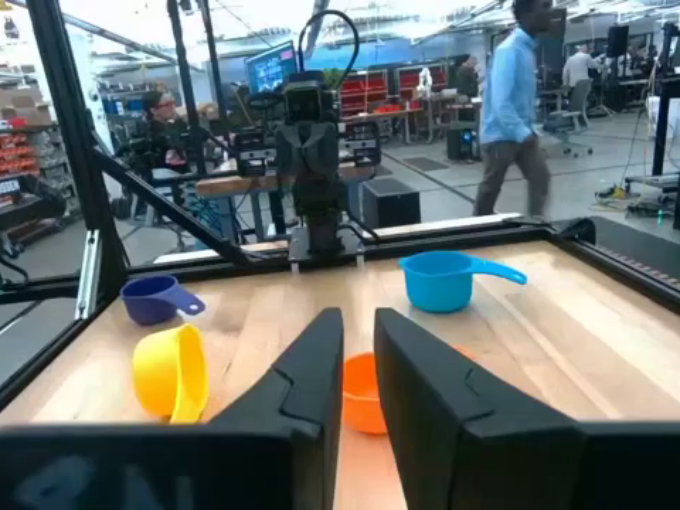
(1) Give me the range from the camera to the yellow cup at pixel 172,371. (in mm) Answer in JSON.
Solution: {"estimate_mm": 386}
(2) what is distance of the light blue cup at pixel 444,278 to the camera
(in mm) Answer in JSON.
Solution: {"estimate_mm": 542}
(3) Is the gap between the camera and point 669,223 smaller than 8000 mm? Answer in JSON.
Solution: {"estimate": true}
(4) Tell me the distance from the viewpoint to point 573,405. (in mm) Answer in JSON.
Solution: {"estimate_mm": 379}
(5) Any idea how far the light blue cup at pixel 444,278 is from the yellow cup at pixel 172,371, in mm? Answer in JSON.
Solution: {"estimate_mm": 317}
(6) What's the as-the-crow-flies distance from point 631,67 to point 441,61, in mm? Answer in JSON.
Solution: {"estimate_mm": 2041}
(7) Say the depth of point 631,67. (in mm) Answer in JSON.
Solution: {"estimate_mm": 5105}
(8) Estimate the distance between the camera and point 104,312. (in mm) Answer in JSON.
Solution: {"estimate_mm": 691}
